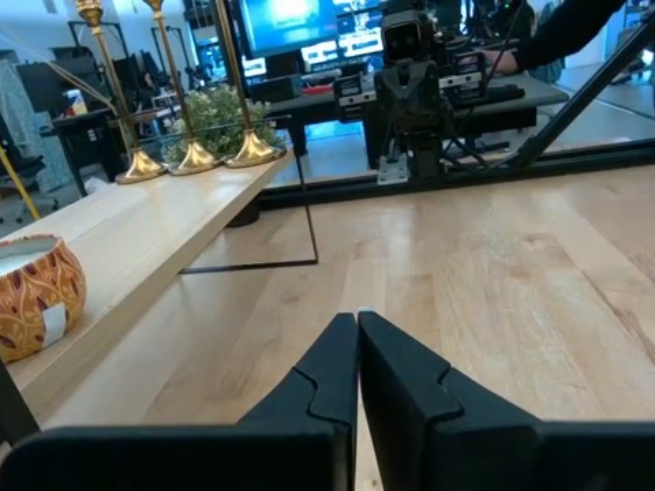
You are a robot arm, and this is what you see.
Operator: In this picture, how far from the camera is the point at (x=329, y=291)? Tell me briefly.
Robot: About 475 mm.
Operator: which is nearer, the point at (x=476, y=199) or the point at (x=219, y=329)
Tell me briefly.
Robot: The point at (x=219, y=329), it seems.
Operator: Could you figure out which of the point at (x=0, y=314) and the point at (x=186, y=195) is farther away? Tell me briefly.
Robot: My answer is the point at (x=186, y=195).
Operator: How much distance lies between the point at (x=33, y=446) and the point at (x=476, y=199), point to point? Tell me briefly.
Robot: It comes to 652 mm.
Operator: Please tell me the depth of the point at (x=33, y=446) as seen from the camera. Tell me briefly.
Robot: It's 34 mm away.
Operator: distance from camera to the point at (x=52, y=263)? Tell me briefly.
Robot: 178 mm from the camera.
